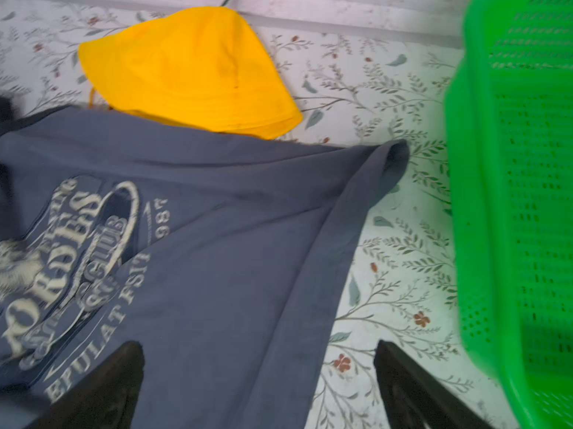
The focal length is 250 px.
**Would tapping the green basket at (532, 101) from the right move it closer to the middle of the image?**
Yes.

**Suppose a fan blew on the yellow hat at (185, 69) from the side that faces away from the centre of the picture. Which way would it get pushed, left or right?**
Right.

